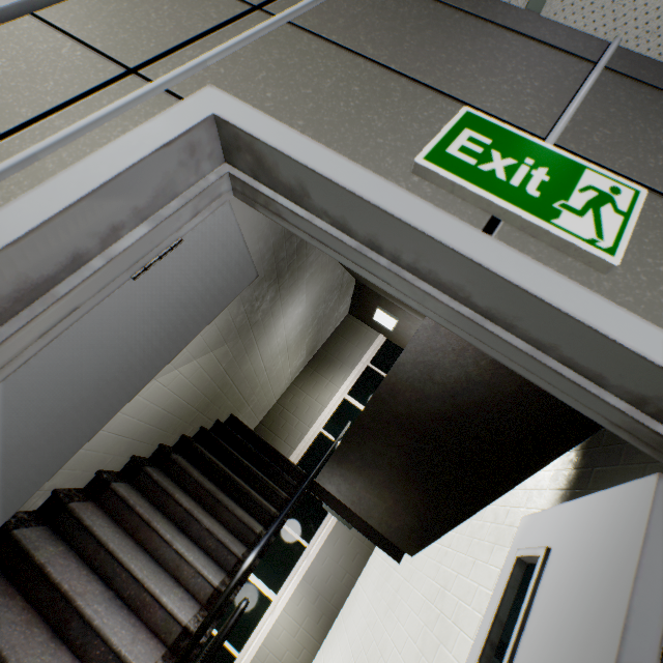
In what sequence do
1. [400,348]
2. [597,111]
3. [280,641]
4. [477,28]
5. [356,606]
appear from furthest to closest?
1. [400,348]
2. [280,641]
3. [356,606]
4. [477,28]
5. [597,111]

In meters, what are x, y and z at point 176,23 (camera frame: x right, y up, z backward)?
(-0.47, 0.93, -1.00)

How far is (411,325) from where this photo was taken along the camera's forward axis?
652 centimetres

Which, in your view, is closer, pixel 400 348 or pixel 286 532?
pixel 286 532

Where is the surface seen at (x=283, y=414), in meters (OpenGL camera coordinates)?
(-0.96, -1.66, -6.61)

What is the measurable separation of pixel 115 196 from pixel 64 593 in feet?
8.03

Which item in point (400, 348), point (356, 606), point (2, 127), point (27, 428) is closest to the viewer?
point (2, 127)

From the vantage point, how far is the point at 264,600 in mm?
5480

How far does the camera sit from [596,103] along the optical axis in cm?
97

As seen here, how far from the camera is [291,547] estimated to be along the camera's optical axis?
5820 mm

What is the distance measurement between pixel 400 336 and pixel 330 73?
6362 mm

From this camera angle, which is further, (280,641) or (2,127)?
(280,641)

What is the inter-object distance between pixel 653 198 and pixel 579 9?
0.84 m

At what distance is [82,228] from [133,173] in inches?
6.2

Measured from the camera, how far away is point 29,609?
6.19 feet

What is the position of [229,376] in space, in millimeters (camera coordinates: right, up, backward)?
(-1217, -537, -3953)

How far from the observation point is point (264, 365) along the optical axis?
4.81 meters

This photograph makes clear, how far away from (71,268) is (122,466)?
3.03 m

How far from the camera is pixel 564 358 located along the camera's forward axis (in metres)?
0.70

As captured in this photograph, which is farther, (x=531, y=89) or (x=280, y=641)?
(x=280, y=641)

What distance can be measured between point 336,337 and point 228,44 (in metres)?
6.57

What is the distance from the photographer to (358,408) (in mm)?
6957

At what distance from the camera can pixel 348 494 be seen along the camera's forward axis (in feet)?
13.8
